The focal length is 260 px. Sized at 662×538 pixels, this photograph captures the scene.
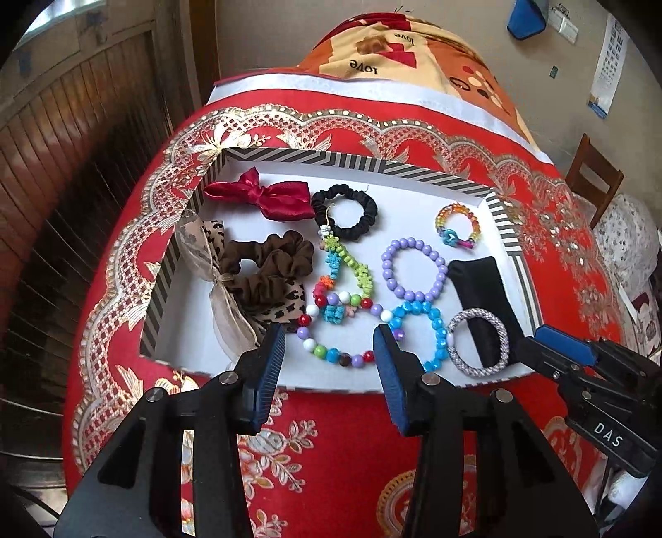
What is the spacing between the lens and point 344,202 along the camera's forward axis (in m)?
0.261

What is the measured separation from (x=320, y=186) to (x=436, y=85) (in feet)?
1.035

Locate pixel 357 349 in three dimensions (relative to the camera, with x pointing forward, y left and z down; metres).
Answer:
(0.186, -0.022, 0.059)

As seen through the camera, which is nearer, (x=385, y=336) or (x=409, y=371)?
(x=409, y=371)

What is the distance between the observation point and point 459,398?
0.071 metres

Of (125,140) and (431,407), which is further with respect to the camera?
(125,140)

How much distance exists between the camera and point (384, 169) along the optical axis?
264 mm

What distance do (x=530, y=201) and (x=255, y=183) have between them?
440 millimetres

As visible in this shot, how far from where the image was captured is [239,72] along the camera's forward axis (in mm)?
534

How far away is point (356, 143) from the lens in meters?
0.304

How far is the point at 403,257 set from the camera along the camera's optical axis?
0.233 meters

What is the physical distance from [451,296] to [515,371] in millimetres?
98

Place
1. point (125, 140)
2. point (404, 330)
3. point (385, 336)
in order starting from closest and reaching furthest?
point (385, 336)
point (404, 330)
point (125, 140)

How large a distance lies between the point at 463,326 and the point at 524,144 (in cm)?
45.3

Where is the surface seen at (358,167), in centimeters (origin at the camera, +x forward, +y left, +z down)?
(26.4, -3.4, -11.4)

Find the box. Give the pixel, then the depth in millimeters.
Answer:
(503,232), 242 millimeters

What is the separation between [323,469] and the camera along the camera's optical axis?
13.9 centimetres

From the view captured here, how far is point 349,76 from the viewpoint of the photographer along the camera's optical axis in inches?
13.28
